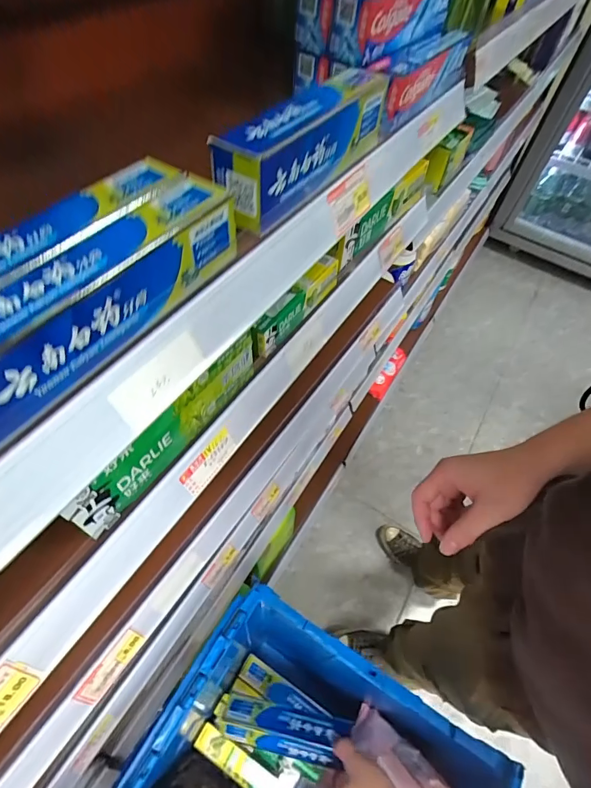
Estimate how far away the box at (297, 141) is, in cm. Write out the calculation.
Endpoints: (211, 179), (387, 87)
True size ≈ 15.6 cm
Apparent size = sqrt((387 - 211)^2 + (179 - 87)^2) = 199 px
Focal length ≈ 400 px
Distance from the camera = focal length * true size / apparent size = 400 * 15.6 / 199 = 31.4 cm
